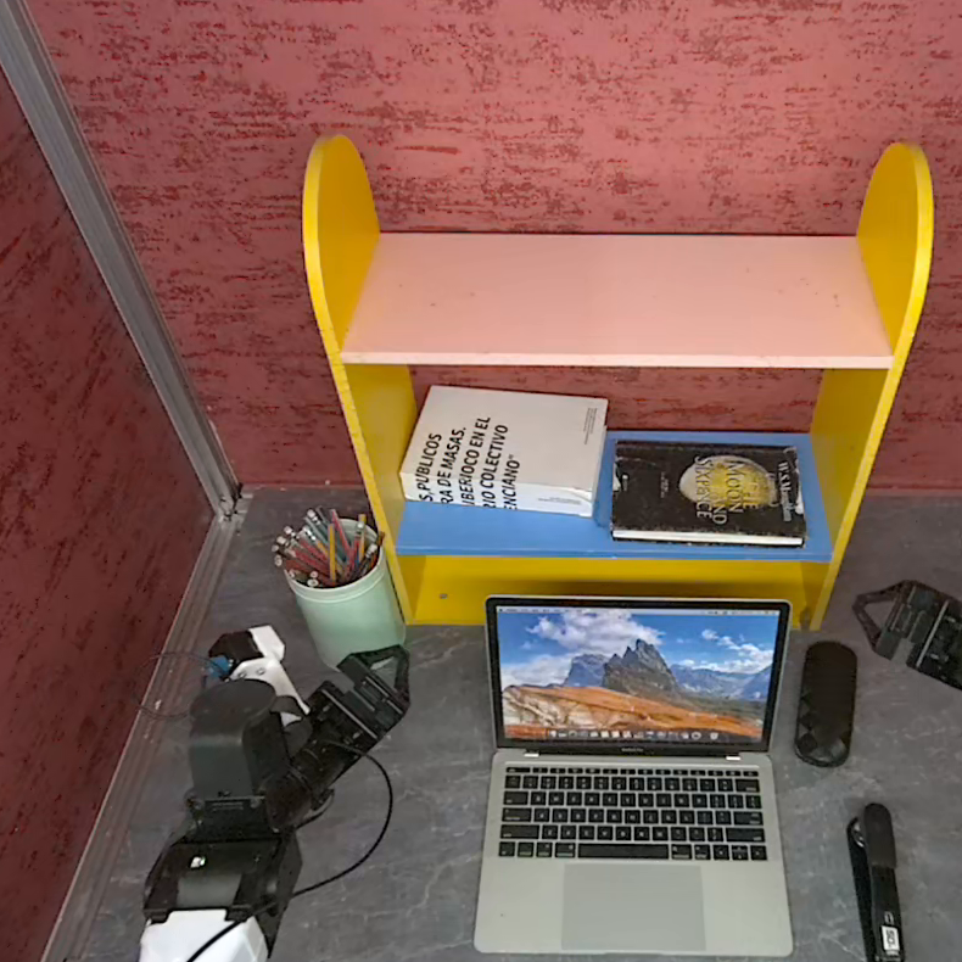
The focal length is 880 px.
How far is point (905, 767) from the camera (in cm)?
97.3
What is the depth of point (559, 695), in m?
0.93
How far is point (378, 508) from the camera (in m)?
0.93
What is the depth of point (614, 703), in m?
0.93
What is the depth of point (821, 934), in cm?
85.8
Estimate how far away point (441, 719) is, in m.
1.01
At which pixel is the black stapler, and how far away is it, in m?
(884, 940), 0.821 m
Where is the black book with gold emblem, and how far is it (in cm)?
(708, 495), 100.9 cm
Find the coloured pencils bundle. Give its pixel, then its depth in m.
(328, 548), 0.968 m
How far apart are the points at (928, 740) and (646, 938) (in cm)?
39.3
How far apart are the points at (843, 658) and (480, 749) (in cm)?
43.7
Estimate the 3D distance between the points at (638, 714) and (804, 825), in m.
0.21
